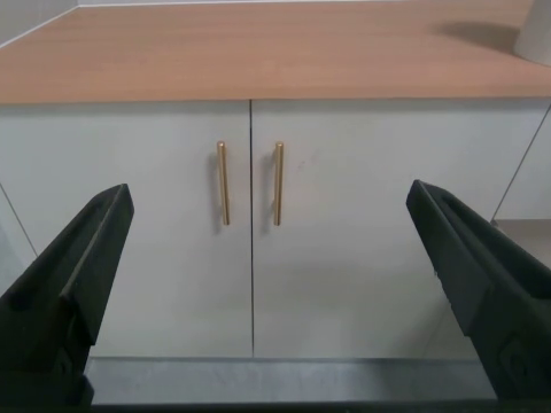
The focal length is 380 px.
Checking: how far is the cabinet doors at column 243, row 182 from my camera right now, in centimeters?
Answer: 57.3 cm
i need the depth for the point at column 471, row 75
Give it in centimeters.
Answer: 51.6 cm
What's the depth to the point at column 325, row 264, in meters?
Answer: 0.697 m
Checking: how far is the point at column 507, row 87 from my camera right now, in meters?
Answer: 0.490 m
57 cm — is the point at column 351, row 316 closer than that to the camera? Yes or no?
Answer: no
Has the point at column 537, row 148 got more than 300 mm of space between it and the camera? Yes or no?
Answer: yes
